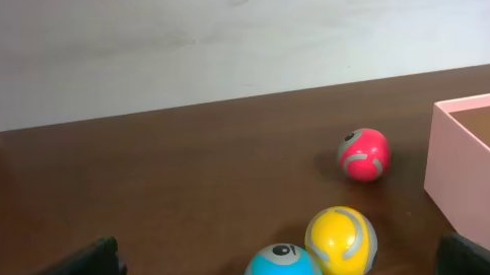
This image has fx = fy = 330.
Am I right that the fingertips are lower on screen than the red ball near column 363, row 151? Yes.
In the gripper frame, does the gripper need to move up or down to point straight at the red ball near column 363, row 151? down
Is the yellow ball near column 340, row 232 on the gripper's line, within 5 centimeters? No.
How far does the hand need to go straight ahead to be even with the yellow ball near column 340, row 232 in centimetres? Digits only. 12.1
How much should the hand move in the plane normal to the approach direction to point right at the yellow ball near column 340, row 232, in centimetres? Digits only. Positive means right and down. +4.4, +10.4
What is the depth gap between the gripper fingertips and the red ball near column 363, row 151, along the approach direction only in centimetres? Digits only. 23.5
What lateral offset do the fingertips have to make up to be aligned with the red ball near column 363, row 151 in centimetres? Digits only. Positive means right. +8.6
